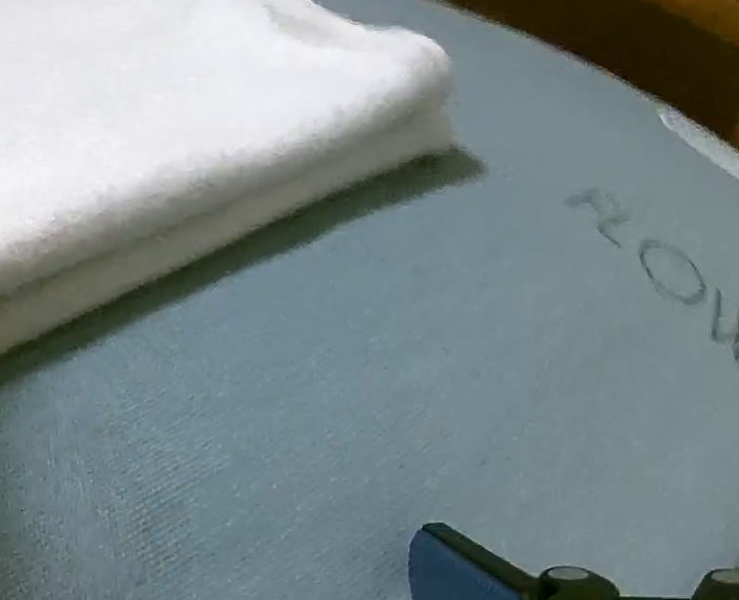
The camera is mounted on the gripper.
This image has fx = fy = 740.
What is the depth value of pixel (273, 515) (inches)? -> The camera is 5.5 inches from pixel (273, 515).
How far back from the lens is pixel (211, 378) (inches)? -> Maybe 6.4 inches.
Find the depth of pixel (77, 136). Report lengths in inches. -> Pixel (77, 136) sits about 7.1 inches away.
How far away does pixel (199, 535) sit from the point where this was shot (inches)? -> Somewhere near 5.3 inches.
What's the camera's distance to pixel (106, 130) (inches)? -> Pixel (106, 130) sits about 7.2 inches away.
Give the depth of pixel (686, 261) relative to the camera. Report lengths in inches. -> Somewhere near 9.0 inches.
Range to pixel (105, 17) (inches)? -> Close to 9.2 inches.
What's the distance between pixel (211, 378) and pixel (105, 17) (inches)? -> Straight line: 5.8 inches.
